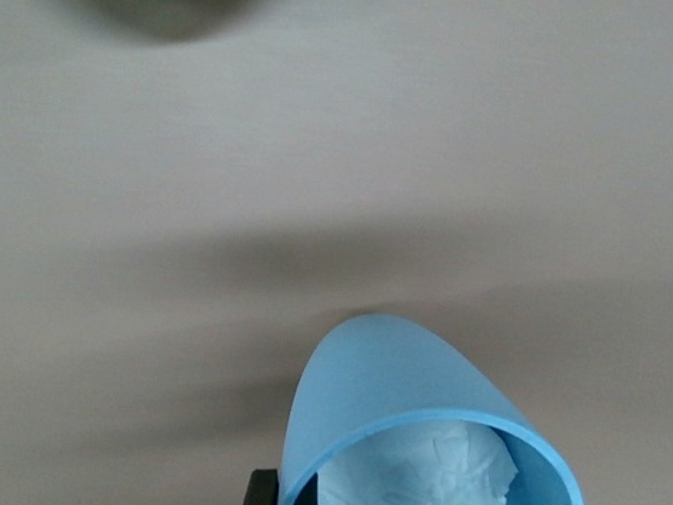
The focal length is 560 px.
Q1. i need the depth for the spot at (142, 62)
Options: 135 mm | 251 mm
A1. 251 mm

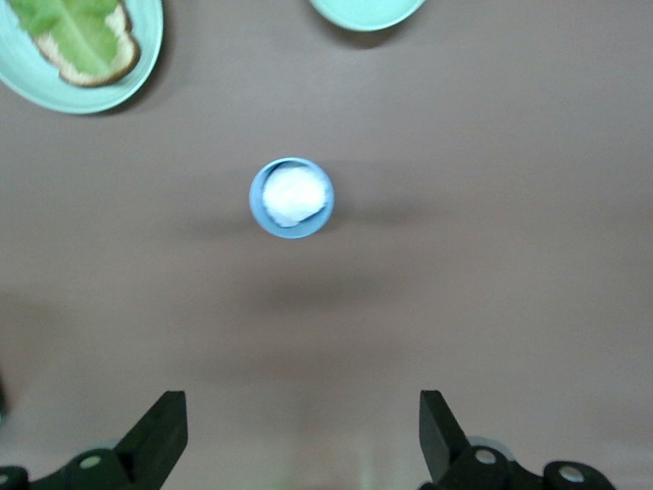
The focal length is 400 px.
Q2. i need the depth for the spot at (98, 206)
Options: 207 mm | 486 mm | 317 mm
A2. 486 mm

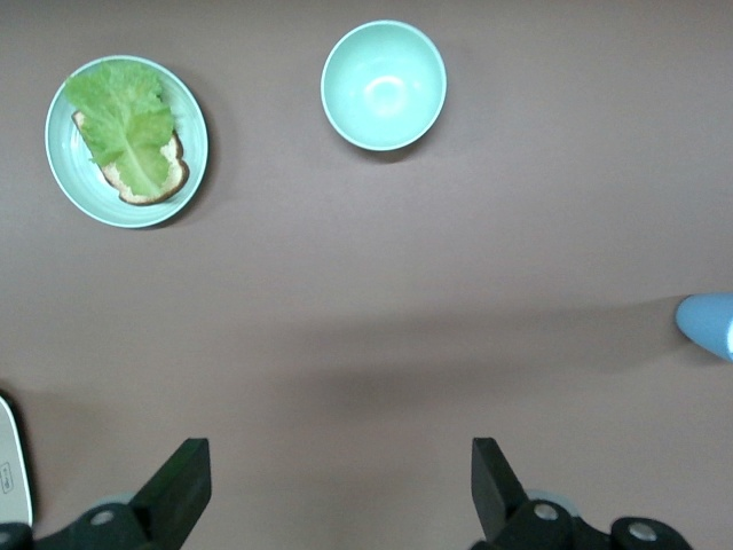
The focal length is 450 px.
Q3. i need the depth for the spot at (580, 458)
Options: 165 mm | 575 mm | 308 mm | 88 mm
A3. 575 mm

